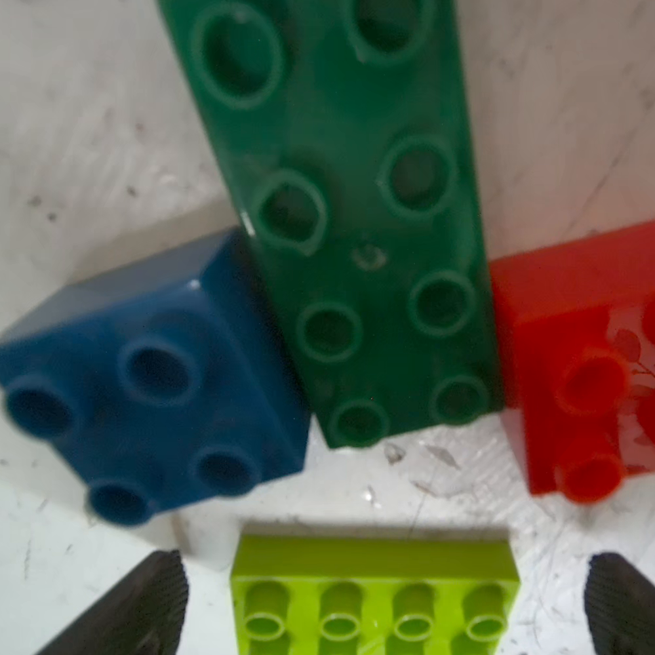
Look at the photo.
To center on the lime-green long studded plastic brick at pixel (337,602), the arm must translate left.
